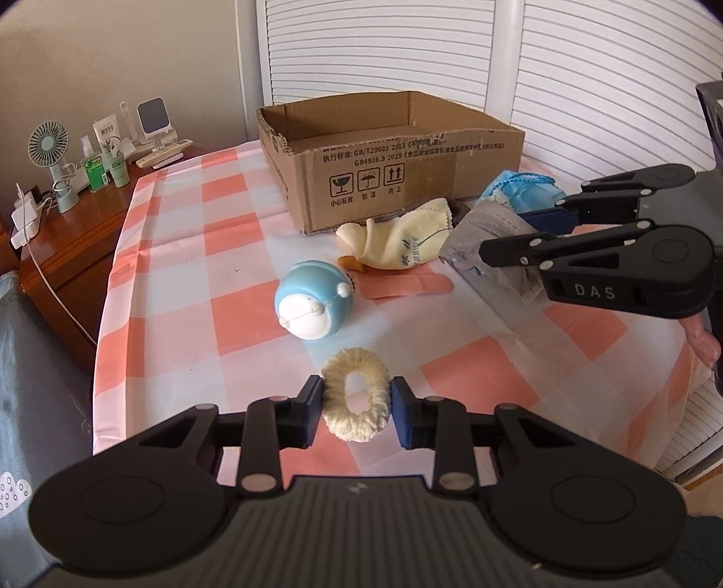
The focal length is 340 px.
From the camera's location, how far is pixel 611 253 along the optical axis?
113 millimetres

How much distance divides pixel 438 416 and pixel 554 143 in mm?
548

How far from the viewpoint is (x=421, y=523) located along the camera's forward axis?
1.92 inches

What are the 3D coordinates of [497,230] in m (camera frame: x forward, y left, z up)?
(0.205, -0.092, 0.048)

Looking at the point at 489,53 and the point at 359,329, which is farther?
the point at 489,53

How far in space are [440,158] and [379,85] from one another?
1.705ft

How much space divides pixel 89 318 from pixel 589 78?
95.6 cm

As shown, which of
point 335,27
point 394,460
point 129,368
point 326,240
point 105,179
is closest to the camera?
point 394,460

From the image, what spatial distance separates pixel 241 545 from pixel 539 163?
0.623 meters

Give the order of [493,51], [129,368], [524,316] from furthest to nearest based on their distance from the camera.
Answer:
1. [493,51]
2. [524,316]
3. [129,368]

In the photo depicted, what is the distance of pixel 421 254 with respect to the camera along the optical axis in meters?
0.258

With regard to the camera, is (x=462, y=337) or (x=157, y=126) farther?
(x=157, y=126)

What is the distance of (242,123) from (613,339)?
1.145m

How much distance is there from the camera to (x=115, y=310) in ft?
0.757

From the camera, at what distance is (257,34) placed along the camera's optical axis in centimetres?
77.0

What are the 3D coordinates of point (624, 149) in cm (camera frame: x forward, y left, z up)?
(35.6, -41.5, 24.0)

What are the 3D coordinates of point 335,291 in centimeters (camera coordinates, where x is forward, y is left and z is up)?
(18.9, 1.2, 0.7)

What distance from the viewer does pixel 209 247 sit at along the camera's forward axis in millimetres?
286

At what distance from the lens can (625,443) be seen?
148 millimetres

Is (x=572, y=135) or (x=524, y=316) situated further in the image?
(x=572, y=135)

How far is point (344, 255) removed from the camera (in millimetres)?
274

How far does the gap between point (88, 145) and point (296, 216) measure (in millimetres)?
615

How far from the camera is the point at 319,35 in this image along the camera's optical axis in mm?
655
